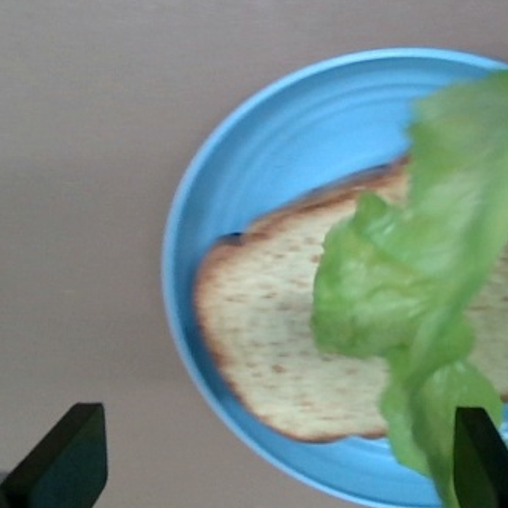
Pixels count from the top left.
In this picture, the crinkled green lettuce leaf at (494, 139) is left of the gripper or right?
Right
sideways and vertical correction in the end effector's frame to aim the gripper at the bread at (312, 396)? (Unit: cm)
Right 0.6 cm, down 3.2 cm
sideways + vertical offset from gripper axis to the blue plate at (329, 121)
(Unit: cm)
Right 1.3 cm, up 8.4 cm
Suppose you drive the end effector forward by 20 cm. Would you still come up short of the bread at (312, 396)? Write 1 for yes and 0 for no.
0
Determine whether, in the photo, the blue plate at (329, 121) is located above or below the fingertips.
Above
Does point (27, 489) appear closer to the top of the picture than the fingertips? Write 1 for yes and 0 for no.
0
